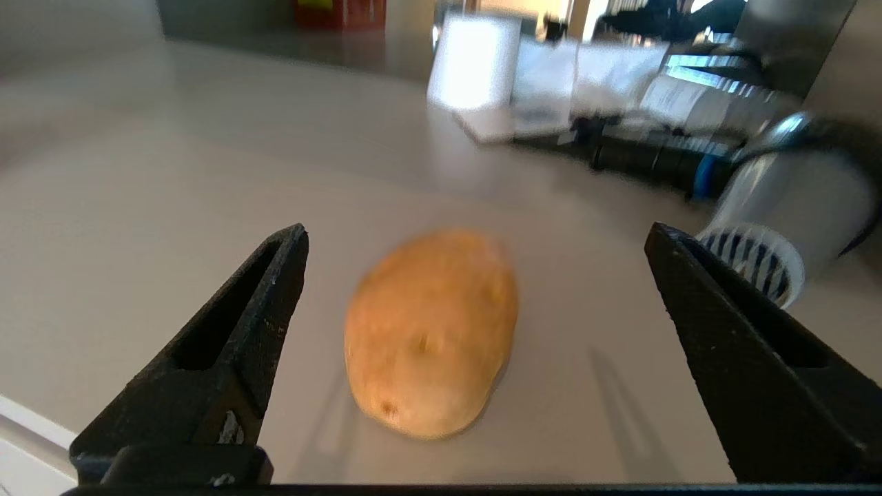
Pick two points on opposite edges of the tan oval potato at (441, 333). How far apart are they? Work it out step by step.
True span ≈ 6.0 cm
Endpoints: (356, 292), (504, 364)
Span in the image = √((504 - 356)² + (364 - 292)²) = 165 px
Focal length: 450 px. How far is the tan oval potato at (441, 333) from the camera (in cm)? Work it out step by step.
Distance from the camera = focal length × true span / span in the image = 450 × 6.0 / 165 = 16.4 cm
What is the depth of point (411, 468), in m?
0.15
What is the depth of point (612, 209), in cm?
32.0
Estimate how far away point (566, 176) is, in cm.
36.5
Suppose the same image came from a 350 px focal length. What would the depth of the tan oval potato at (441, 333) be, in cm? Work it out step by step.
Distance from the camera = focal length × true span / span in the image = 350 × 6.0 / 165 = 12.7 cm
